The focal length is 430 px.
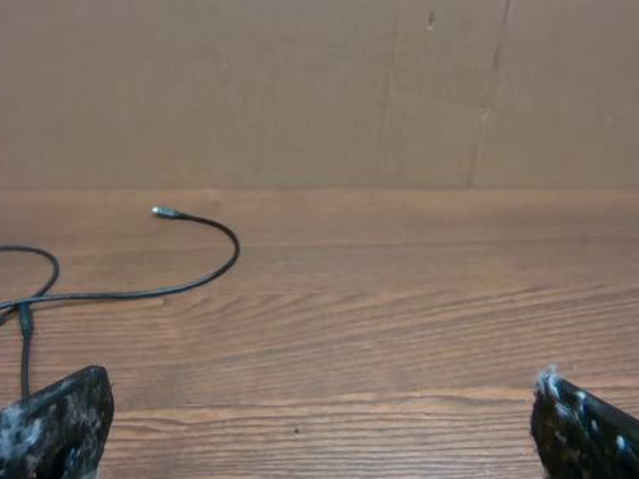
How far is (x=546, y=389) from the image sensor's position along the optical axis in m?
0.090

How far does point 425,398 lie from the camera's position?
30.6 centimetres

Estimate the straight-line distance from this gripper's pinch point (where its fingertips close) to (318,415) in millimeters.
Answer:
214

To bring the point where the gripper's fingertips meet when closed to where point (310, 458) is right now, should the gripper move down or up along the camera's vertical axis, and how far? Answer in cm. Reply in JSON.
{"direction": "down", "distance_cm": 10.0}

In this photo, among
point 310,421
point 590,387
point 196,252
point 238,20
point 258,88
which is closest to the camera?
point 310,421

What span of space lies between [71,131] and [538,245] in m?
0.601

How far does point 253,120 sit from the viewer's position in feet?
1.888

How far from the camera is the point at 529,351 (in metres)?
0.350

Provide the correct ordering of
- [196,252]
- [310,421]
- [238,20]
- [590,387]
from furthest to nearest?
[238,20] → [196,252] → [590,387] → [310,421]

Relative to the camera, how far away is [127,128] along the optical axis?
56.7cm

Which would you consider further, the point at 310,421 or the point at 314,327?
the point at 314,327

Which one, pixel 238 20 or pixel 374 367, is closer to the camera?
pixel 374 367

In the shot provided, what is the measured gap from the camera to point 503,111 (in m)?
0.598

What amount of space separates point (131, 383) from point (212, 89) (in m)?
0.383

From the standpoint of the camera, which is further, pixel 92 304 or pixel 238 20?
pixel 238 20

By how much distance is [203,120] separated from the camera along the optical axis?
1.871 ft

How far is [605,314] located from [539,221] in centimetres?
19.1

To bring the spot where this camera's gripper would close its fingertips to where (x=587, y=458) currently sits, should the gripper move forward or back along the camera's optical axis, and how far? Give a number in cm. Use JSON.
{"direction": "back", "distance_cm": 1.9}

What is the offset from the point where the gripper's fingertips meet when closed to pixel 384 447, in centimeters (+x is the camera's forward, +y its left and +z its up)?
(17.7, -4.0, -9.8)

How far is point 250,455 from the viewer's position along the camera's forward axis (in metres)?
0.265

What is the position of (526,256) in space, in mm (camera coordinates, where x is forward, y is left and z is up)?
(484, -235, -19)

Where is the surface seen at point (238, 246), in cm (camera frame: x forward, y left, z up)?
(47.5, 8.8, -0.8)

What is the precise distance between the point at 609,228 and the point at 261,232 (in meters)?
0.447

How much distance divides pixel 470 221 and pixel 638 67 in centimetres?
33.2

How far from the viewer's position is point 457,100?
586mm

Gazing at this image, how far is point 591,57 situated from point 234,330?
0.587 meters

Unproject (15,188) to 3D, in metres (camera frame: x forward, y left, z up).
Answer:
(0.590, 0.412, 0.069)
